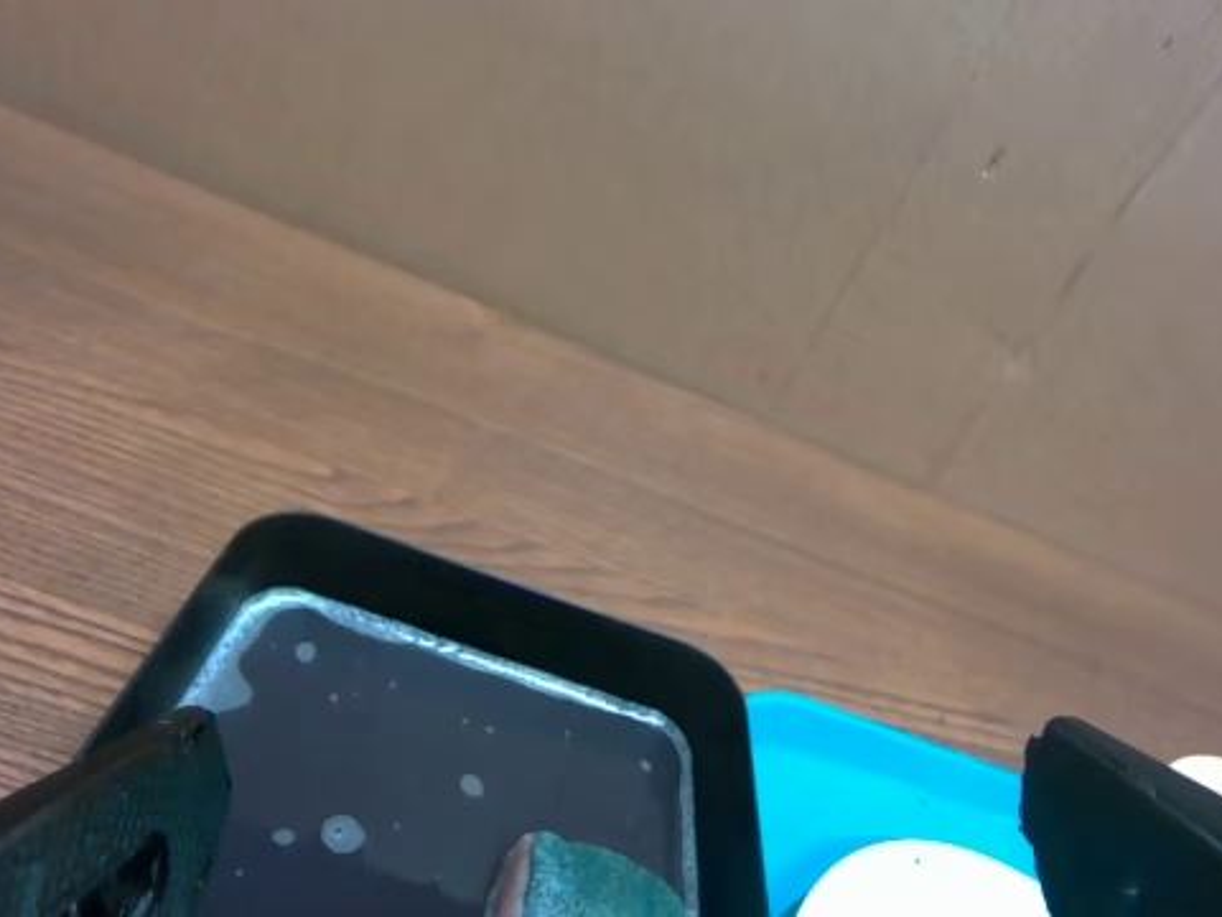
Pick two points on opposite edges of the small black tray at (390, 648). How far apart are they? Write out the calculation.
Actual size ~ 20.1 cm
Opposite edges: (108, 715), (744, 715)
Apparent size = 744 - 108 = 636 px
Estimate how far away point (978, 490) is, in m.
0.669
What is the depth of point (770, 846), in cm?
30.4
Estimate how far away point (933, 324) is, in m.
0.605
